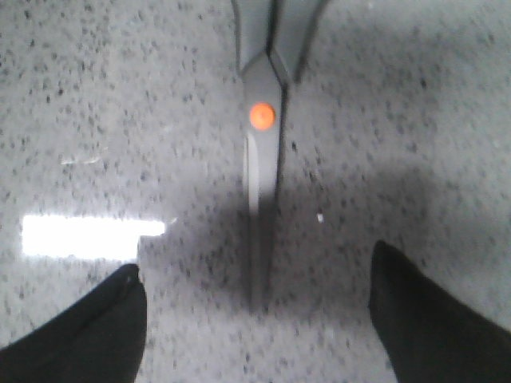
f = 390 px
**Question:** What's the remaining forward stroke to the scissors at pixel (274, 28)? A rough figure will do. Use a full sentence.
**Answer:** Moving straight along its axis, the tool tip reaches the level of the scissors at pixel (274, 28) after 7 centimetres.

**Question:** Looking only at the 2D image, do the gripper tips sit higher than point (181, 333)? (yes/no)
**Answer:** Yes.

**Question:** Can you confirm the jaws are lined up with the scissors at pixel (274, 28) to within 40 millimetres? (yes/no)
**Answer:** No

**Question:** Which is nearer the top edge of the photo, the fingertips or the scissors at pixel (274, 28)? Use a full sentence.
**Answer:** The scissors at pixel (274, 28) is closer to the top edge than the fingertips.

